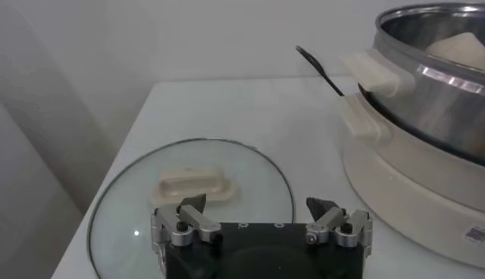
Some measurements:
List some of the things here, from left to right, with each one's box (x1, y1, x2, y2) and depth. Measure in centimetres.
- glass pot lid: [87, 139, 294, 279]; 32.1 cm
- cream electric cooking pot: [345, 3, 485, 165]; 22.1 cm

